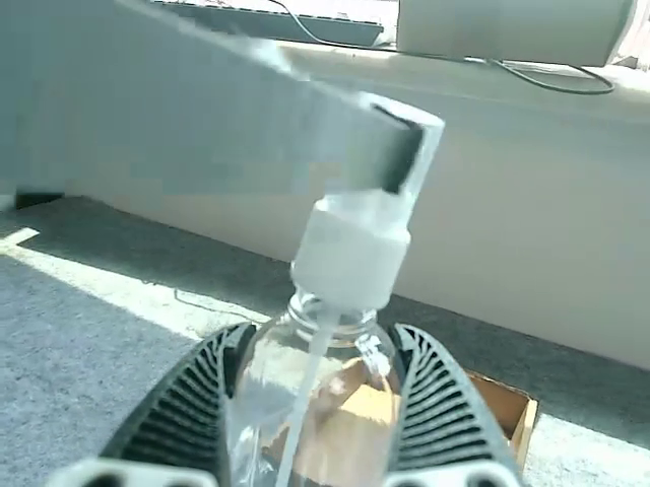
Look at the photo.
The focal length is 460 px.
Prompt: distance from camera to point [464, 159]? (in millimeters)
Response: 459

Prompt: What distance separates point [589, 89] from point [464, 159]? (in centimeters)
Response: 13.1

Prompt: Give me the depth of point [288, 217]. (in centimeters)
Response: 57.7

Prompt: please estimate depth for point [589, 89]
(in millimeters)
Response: 349

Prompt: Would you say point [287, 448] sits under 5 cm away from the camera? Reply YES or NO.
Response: NO

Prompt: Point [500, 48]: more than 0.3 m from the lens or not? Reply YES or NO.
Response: YES

